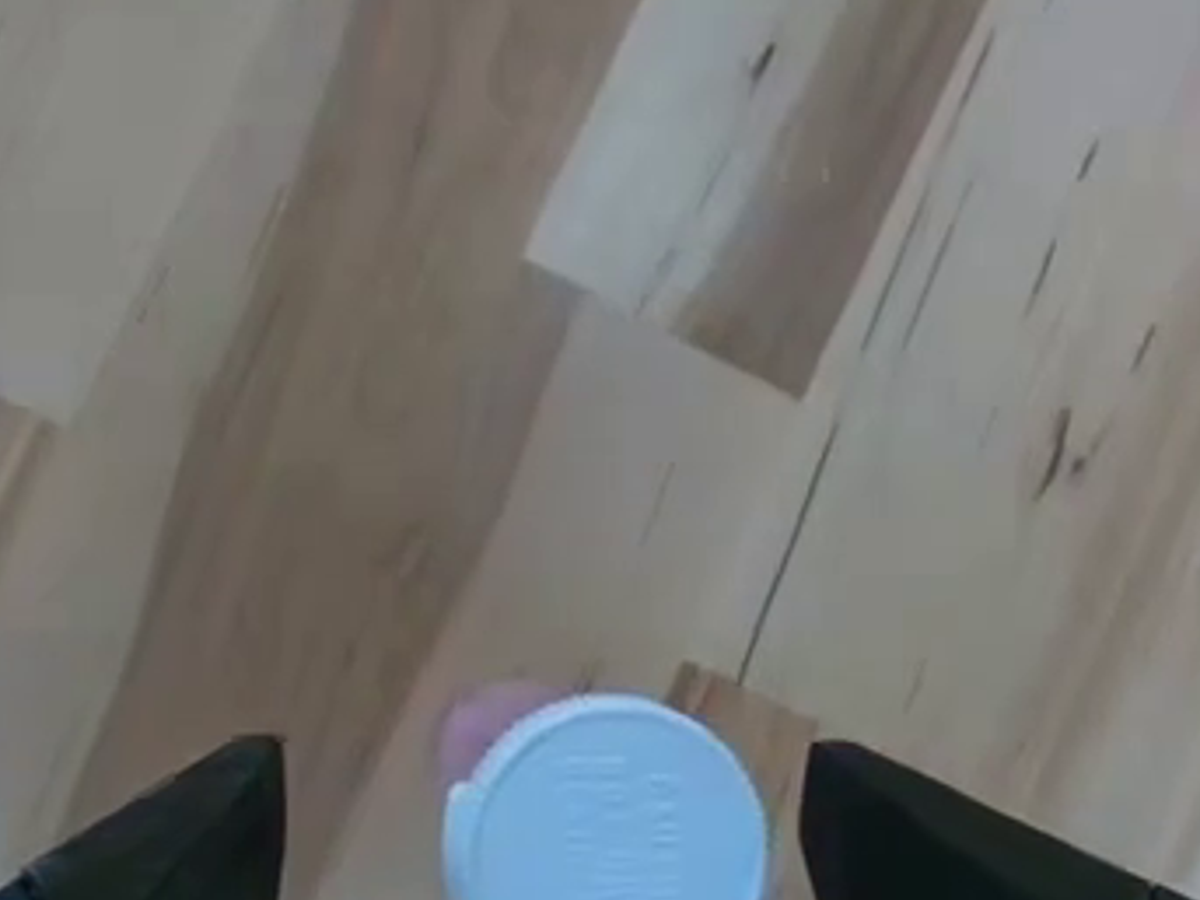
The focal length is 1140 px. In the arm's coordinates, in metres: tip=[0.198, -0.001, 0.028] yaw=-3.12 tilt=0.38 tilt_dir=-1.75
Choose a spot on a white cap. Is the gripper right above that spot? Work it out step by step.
White cap: pixel (606, 814)
Spot straight below the gripper: (567, 795)
Offset right in the image ≈ 0.001 m
Offset up in the image ≈ 0.001 m
Image right, in the arm's axes = (cos(yaw), sin(yaw)) = (cos(-3.12), sin(-3.12)) = (-1.000, -0.022)
Image up, in the arm's axes = (-sin(yaw), cos(yaw)) = (0.022, -1.000)
Move = offset right × image right + offset up × image up = 0.001 × (-1.000, -0.022) + 0.001 × (0.022, -1.000) = (-0.001, -0.001) m
New position = tip + move = (0.198, -0.001) + (-0.001, -0.001) = (0.197, -0.002) m
Distance to move = √((-0.001)² + (-0.001)²) = 0.001 m
Lined up (within 0.02 m)? 0.001 < 0.02, so yes
